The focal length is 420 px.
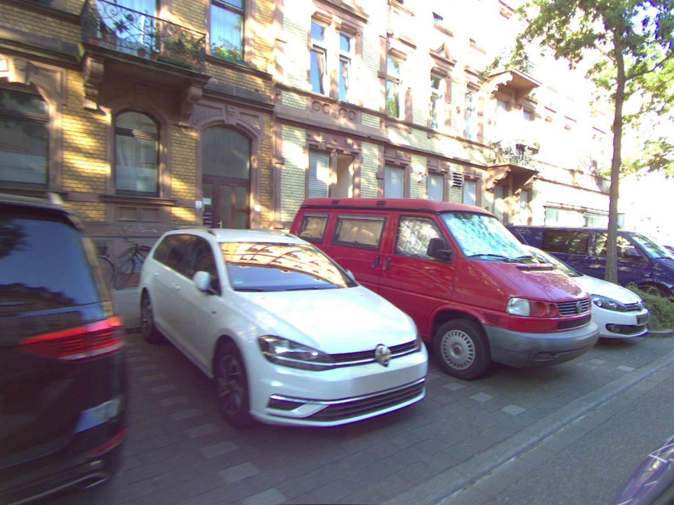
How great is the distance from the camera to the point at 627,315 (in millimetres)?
6153

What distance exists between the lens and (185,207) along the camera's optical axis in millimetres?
9893

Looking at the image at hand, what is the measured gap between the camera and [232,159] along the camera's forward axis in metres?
10.8

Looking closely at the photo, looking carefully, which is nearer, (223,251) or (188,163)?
(223,251)

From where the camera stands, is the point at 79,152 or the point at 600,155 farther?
the point at 600,155

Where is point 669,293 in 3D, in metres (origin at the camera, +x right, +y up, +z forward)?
(7.18, -0.85, 9.25)

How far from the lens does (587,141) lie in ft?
79.9

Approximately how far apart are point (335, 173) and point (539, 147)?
13.5 m

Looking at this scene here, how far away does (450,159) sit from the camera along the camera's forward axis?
16.5m

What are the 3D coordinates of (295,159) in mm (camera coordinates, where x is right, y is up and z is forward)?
(-1185, 2507, 11662)

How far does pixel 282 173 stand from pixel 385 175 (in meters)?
4.47

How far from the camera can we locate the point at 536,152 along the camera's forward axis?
2079 cm

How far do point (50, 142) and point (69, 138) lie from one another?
34cm

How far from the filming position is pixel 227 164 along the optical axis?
10.7 meters

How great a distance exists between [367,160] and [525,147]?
28.8 ft

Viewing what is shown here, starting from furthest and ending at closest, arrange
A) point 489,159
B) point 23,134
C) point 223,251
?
point 489,159, point 23,134, point 223,251

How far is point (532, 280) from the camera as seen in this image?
4345 mm

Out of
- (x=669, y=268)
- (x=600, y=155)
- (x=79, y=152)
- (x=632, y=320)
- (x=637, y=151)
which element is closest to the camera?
(x=632, y=320)

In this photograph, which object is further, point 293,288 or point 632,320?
point 632,320

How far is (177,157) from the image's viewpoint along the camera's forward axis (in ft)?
31.9

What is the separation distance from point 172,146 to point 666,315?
1064cm

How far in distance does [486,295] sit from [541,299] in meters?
0.52

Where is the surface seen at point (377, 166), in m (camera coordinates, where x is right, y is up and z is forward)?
(1.31, 2.72, 13.75)
